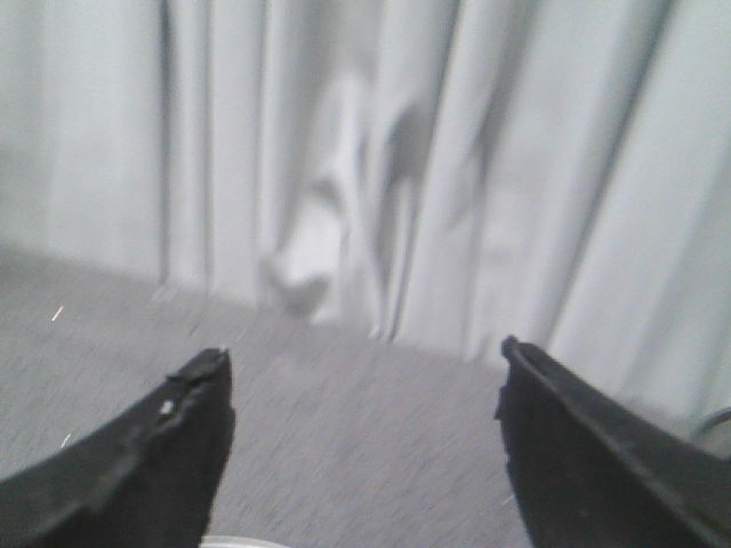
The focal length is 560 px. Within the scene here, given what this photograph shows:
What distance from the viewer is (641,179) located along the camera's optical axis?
51.9 centimetres

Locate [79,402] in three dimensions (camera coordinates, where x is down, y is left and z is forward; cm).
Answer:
(12.2, 23.2, 46.0)

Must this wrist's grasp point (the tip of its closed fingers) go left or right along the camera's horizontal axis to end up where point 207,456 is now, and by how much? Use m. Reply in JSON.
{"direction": "left", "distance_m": 0.029}

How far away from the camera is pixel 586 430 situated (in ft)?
0.28

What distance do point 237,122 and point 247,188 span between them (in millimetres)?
72

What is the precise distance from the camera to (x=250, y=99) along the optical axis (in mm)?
591

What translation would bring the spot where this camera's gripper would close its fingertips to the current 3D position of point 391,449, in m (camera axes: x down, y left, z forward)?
(0.126, -0.020, 0.337)

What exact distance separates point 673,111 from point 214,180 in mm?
463

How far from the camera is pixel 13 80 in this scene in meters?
0.69

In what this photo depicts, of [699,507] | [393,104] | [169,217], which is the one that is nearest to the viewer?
[699,507]

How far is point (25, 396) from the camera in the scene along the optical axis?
17.99 inches

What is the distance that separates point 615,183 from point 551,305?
139mm

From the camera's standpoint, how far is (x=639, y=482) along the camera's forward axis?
0.07 m

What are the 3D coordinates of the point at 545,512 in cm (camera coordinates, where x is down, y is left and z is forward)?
(4.5, -3.1, 9.8)

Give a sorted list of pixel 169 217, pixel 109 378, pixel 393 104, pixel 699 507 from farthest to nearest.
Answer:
pixel 169 217
pixel 393 104
pixel 109 378
pixel 699 507

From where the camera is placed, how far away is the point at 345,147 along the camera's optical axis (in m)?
0.62

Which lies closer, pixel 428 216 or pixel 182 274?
pixel 428 216

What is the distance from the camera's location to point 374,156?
59.5 centimetres

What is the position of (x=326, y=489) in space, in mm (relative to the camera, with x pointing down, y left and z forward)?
(168, 28, 401)

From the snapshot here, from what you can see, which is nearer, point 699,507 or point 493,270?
point 699,507

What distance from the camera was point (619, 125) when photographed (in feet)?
1.73

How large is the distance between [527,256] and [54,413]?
0.45 m

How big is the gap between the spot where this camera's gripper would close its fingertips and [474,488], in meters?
0.35

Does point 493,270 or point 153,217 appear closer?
point 493,270

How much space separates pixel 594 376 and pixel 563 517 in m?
0.55

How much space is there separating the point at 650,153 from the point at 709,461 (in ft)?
1.63

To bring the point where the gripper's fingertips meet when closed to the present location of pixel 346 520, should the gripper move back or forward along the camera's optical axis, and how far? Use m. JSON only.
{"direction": "forward", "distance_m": 0.261}
